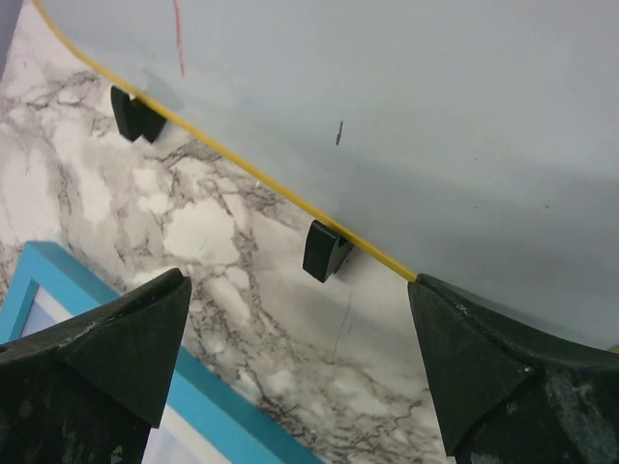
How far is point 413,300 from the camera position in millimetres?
144

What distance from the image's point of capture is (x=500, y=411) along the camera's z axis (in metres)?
0.08

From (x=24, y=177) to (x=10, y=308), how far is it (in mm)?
109

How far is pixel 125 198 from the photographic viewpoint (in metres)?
0.26

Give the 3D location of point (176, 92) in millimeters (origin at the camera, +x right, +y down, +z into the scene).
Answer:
(-72, -75, 199)

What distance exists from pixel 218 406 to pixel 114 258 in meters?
0.13

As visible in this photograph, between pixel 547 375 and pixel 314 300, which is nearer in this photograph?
pixel 547 375

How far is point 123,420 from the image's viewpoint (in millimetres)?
99

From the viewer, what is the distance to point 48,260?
25.6cm

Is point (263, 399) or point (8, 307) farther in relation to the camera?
point (8, 307)

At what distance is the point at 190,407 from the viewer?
0.20m

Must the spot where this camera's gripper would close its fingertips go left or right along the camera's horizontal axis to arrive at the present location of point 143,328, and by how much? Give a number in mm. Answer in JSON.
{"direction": "left", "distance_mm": 44}

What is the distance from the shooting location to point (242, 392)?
21.0 cm

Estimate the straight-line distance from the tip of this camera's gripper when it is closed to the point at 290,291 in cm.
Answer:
5.4

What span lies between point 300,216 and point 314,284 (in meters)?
0.04

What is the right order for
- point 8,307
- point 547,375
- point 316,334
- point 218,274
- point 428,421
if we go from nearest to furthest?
point 547,375 < point 428,421 < point 316,334 < point 218,274 < point 8,307

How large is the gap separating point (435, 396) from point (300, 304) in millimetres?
93

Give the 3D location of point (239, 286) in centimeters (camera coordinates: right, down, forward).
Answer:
(-4.1, 2.9, 21.5)

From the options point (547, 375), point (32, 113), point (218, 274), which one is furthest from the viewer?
point (32, 113)

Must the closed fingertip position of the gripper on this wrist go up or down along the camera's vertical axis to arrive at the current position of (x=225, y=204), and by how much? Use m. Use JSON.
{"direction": "up", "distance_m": 0.037}

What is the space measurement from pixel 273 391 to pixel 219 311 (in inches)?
2.14

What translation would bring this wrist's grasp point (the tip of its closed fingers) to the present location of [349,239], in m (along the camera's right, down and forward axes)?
(0.023, -0.017, 0.029)

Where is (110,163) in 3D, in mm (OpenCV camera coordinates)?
(-143, -50, 267)

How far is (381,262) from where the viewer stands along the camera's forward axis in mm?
174

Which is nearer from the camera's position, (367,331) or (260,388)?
(367,331)

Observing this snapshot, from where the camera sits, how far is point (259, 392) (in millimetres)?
205

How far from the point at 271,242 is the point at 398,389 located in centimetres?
9.8
